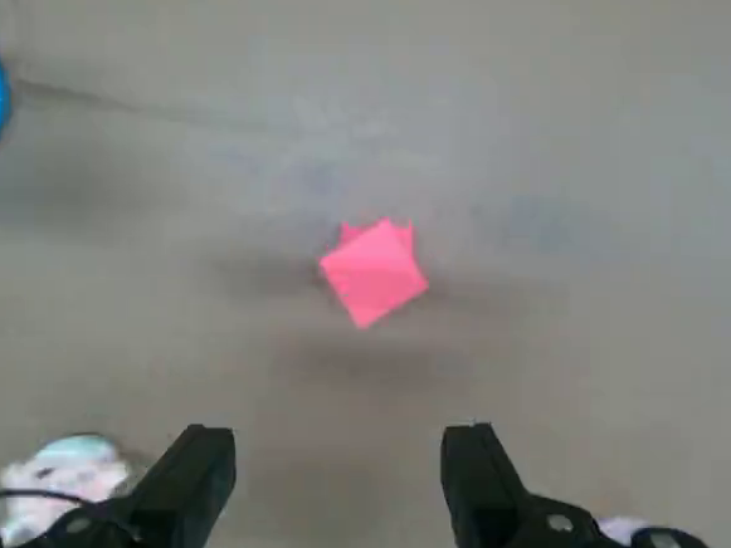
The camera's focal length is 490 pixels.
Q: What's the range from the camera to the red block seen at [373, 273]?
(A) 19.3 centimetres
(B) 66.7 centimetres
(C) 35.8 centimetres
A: (C)
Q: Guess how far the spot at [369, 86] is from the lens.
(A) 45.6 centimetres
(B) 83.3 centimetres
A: (A)
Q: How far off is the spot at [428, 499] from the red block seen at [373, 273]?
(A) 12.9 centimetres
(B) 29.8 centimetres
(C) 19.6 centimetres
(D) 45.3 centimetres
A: (B)
